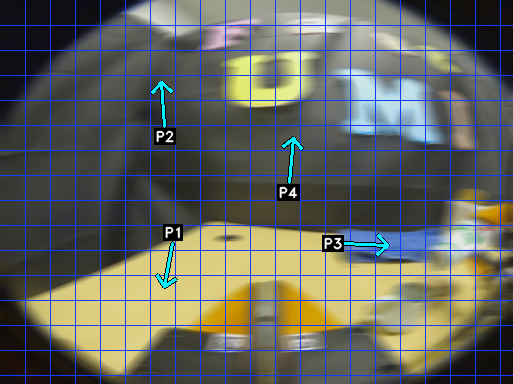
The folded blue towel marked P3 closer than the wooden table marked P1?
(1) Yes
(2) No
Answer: (2) No
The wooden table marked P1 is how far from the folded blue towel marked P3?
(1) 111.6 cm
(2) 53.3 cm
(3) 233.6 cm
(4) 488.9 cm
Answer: (2) 53.3 cm
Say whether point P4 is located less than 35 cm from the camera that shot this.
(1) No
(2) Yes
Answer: (1) No
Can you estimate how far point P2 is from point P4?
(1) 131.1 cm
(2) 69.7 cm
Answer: (2) 69.7 cm
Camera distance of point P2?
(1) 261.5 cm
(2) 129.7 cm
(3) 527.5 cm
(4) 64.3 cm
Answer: (4) 64.3 cm
